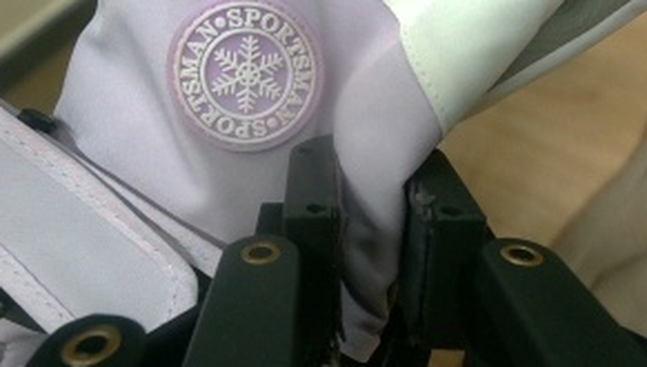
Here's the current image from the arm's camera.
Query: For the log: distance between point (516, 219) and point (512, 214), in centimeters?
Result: 0.3 centimeters
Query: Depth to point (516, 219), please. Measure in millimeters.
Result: 209 millimeters
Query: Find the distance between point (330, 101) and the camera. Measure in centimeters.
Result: 9.3 centimeters
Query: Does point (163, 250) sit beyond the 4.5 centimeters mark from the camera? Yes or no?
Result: Yes
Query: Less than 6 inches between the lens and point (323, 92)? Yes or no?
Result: Yes
